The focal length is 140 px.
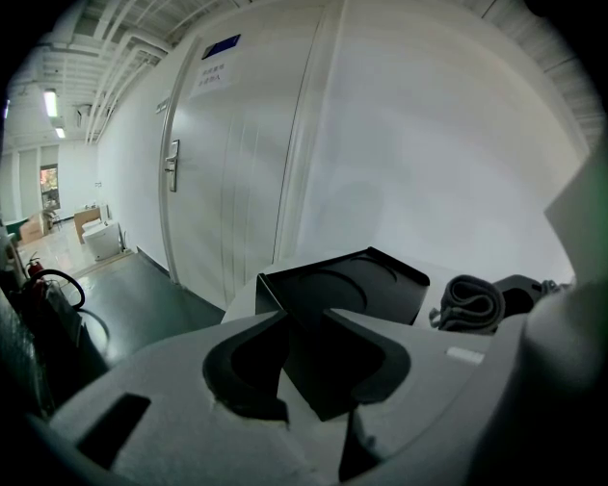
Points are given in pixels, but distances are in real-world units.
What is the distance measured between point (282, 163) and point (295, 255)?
1.280ft

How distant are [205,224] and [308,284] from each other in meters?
0.840

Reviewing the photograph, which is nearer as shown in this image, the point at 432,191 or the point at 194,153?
the point at 432,191

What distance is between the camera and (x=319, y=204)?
54.3 centimetres

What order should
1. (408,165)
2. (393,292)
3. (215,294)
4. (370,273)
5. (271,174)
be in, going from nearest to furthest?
1. (393,292)
2. (370,273)
3. (408,165)
4. (271,174)
5. (215,294)

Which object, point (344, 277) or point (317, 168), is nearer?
point (344, 277)

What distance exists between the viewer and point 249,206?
629 millimetres

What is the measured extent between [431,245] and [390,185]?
0.293 m

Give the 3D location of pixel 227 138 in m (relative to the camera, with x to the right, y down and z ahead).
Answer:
(-0.363, -0.501, 0.554)

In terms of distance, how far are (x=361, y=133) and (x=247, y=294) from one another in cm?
62.0

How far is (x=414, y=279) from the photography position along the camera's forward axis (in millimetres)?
196

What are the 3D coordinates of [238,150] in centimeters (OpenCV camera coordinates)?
(-29.9, -42.2, 56.1)

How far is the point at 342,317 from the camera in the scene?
8.4 centimetres

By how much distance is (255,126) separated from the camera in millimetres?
508

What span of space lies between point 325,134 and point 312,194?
0.235 meters

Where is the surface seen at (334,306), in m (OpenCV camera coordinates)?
(0.030, 0.062, 0.133)

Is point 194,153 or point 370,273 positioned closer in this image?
point 370,273

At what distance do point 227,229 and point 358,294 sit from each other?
0.729 meters

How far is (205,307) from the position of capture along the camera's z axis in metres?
1.002

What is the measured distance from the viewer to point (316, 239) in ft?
1.925

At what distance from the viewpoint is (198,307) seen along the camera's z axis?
1005 mm

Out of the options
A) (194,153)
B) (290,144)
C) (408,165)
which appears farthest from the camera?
(194,153)

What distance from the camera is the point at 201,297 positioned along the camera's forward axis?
1.013 metres
